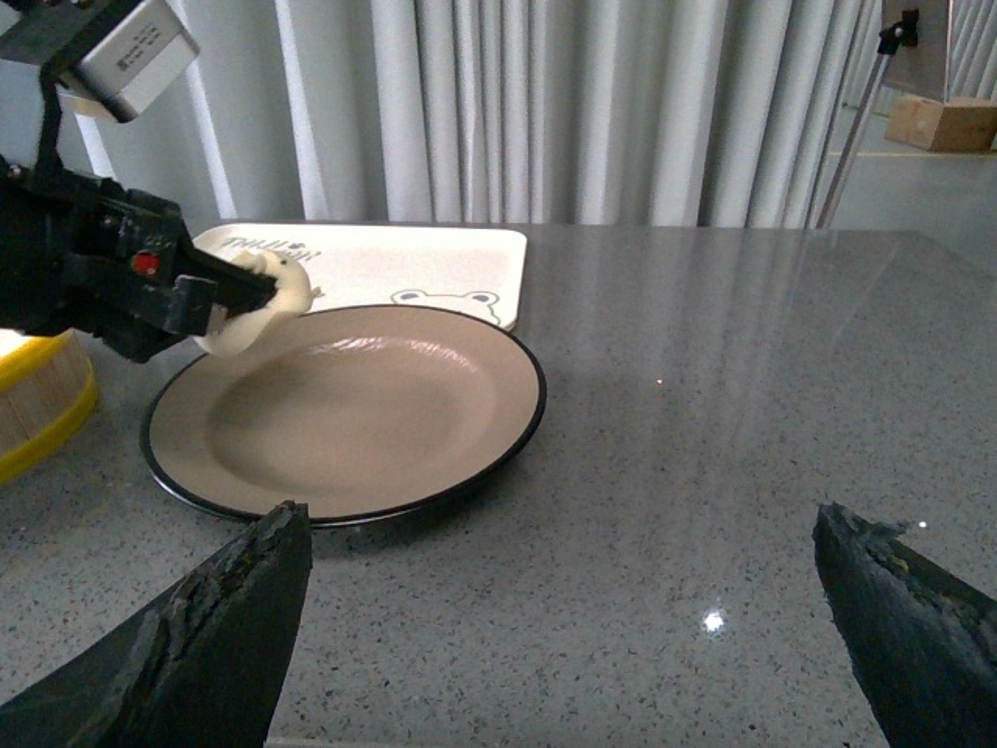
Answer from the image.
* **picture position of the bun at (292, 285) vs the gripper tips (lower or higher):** higher
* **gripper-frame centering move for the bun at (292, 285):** left by 12.7 cm, down by 5.9 cm
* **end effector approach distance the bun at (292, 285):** 25.6 cm
